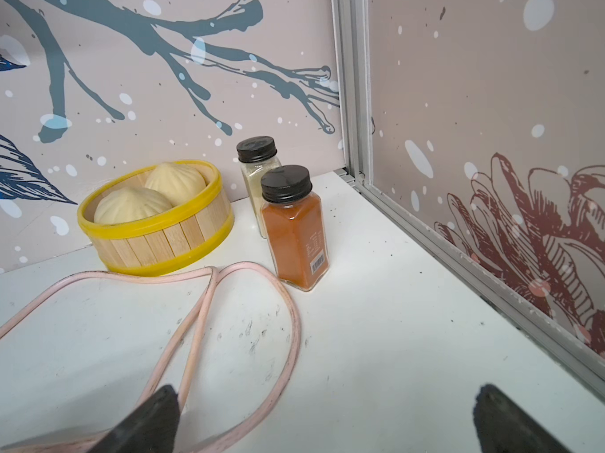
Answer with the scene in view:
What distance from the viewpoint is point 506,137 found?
0.269 m

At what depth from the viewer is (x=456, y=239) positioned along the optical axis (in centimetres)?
37.3

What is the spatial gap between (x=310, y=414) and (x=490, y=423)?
5.74 inches

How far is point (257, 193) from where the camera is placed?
34.1cm

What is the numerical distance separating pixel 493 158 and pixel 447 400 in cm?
22.1

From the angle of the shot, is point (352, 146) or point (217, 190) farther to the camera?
point (352, 146)

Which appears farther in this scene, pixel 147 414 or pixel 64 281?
pixel 64 281

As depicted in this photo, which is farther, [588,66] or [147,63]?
[147,63]

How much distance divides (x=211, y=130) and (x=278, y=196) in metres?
0.287

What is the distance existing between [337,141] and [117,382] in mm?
451

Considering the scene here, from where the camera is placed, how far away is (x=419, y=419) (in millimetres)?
187

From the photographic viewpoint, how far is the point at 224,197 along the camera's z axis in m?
0.393

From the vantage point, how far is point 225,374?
0.782 ft

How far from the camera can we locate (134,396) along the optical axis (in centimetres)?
23.8

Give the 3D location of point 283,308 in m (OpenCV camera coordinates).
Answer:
(-0.016, 0.072, 0.282)

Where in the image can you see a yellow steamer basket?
(155, 238)

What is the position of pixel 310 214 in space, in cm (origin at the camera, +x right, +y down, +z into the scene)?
(0.8, -1.0, 26.0)

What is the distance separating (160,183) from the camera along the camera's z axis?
14.96 inches
